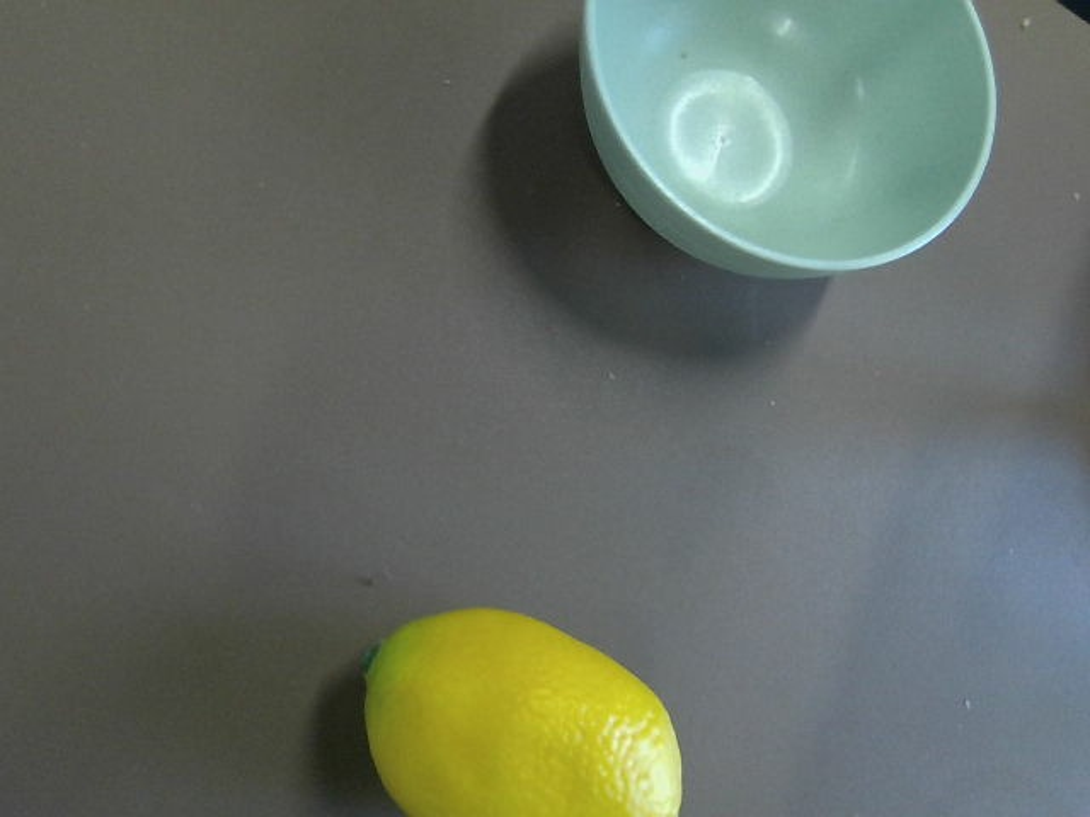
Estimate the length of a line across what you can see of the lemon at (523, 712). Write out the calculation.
Real span ≈ 7.8 cm
Edges: (365, 712), (668, 712)
Span in the image = 668 − 365 = 303 px
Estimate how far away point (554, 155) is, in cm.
27.5
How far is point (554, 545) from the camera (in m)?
0.252
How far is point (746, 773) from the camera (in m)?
0.254
